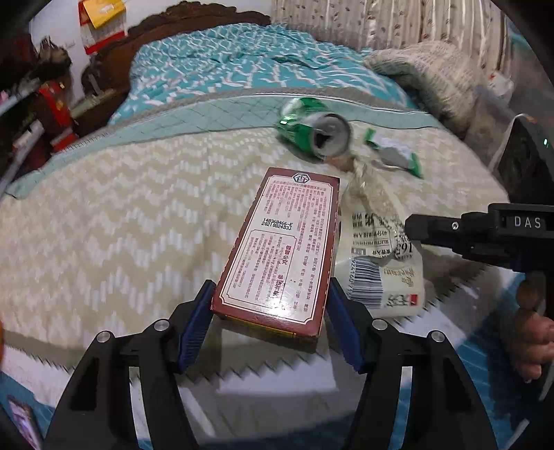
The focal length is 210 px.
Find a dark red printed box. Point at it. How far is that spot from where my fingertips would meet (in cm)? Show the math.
Where the fingertips would meet: pixel (271, 288), depth: about 13.1 cm
Dark red printed box: pixel (287, 249), depth: about 12.5 cm
Forward = object depth - fingertip depth = 12.5 - 13.1 = -0.6 cm
Right of the fingertips: about 0.9 cm
Down from the fingertips: about -2.5 cm
Straight-line distance = sqrt(forward^2 + right^2 + down^2) = sqrt((-0.6)^2 + 0.9^2 + (-2.5)^2) = 2.7 cm
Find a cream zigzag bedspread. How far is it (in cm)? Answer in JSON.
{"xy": [131, 214], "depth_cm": 16.9}
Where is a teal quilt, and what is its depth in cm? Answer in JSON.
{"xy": [242, 70], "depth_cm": 60.2}
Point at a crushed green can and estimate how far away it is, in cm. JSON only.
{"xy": [311, 127], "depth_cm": 20.4}
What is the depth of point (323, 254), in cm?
12.2
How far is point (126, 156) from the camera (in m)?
0.227
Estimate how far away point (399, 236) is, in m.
0.145
